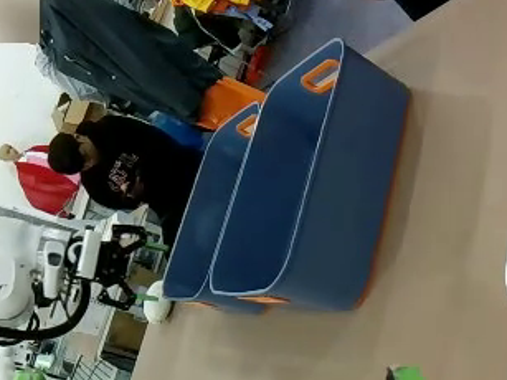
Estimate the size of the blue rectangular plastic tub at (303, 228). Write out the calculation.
Actual size: about 26.0 cm
Edges: (284, 303), (345, 46)
Size in pixels = sqrt((345 - 284)^2 + (303 - 46)^2) = 264 px
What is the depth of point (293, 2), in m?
4.07
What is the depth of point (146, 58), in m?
2.20
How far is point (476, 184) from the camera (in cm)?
46.1
